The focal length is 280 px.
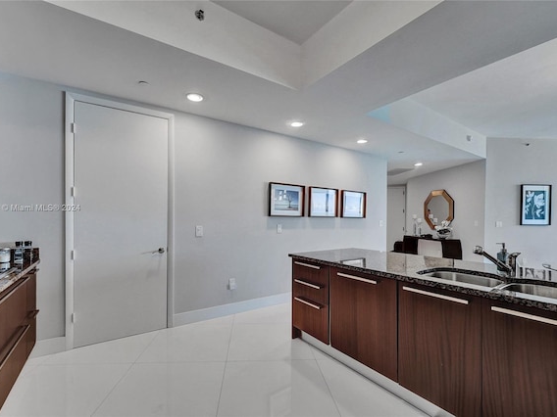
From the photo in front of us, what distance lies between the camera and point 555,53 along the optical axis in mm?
2760

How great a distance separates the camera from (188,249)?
319cm

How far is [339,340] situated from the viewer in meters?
2.31

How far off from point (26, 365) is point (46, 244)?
100 cm

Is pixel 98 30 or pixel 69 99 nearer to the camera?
pixel 98 30

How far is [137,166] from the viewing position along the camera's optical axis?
9.40 feet

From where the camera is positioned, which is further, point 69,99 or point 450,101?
point 450,101

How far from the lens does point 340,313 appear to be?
2.31 m

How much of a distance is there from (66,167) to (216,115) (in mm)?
1590

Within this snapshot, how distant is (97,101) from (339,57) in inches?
89.2

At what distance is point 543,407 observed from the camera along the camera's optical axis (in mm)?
1306

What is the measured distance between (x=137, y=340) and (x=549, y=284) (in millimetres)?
3266

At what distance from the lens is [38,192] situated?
239 cm

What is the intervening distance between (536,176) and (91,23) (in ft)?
25.2

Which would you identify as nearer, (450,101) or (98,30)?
(98,30)

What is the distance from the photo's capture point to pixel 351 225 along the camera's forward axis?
4.94 meters

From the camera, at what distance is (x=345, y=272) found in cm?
226

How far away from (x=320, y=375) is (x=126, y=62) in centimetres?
284

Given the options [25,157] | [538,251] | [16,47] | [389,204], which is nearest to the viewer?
[16,47]

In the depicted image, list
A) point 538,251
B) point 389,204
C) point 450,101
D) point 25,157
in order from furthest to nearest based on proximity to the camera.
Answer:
point 389,204
point 538,251
point 450,101
point 25,157

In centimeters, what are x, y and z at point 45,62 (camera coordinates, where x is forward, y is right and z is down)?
(208, -178, -112)

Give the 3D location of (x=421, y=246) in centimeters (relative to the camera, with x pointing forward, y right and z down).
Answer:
(449, 223, 59)

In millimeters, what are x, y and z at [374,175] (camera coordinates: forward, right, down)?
(5323, 1776, -614)
